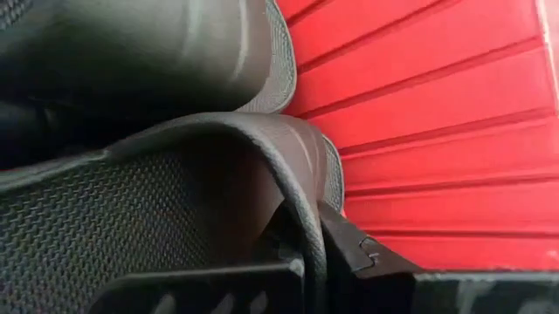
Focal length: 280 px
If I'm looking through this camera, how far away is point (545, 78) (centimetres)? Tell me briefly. The z-distance from the camera to point (545, 78) is 12.3cm.
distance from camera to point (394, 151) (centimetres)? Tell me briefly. Point (394, 151) lies at roughly 17.0cm from the camera.
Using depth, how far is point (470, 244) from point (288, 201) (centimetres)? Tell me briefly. The segment joining point (470, 244) and point (288, 201) has a length of 14.2cm.
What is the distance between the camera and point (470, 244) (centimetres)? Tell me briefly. In this image, the depth of point (470, 244) is roughly 16.1cm.
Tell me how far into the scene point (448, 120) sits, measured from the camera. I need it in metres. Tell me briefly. Relative to the camera, point (448, 120) sits at a depth of 0.148m.
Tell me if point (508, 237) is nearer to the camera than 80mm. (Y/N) N
